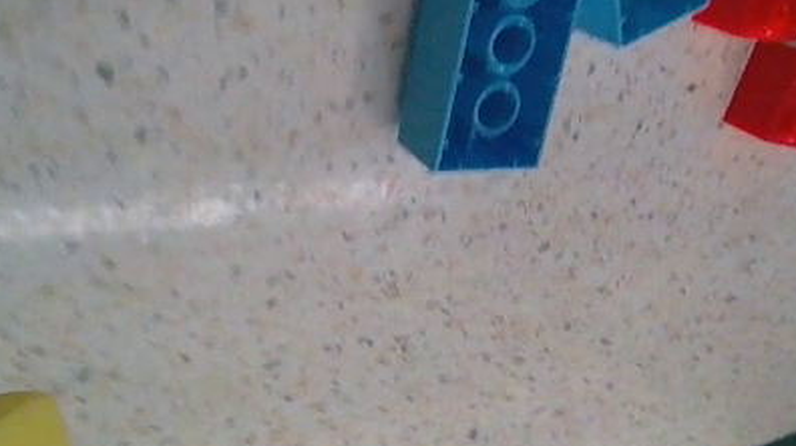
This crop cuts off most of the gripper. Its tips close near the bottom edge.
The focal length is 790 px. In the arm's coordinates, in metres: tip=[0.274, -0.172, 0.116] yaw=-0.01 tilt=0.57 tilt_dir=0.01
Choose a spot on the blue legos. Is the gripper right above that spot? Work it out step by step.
Blue legos: at (503, 25)
Where the gripper would land: (197, 130)
Error right in the picture ≈ 0.066 m
Error up in the picture ≈ 0.019 m
Picture right, in the arm's axes = (cos(yaw), sin(yaw)) = (cos(-0.01), sin(-0.01)) = (1.000, -0.010)
Picture up, in the arm's axes = (-sin(yaw), cos(yaw)) = (0.010, 1.000)
Move = error right × picture right + error up × picture up = 0.066 × (1.000, -0.010) + 0.019 × (0.010, 1.000) = (0.066, 0.018) m
Target = tip + move = (0.274, -0.172) + (0.066, 0.018) = (0.340, -0.154) m
Distance to move = √(0.066² + 0.018²) = 0.068 m
Lined up (within 0.02 m)? 0.068 ≥ 0.02, so no
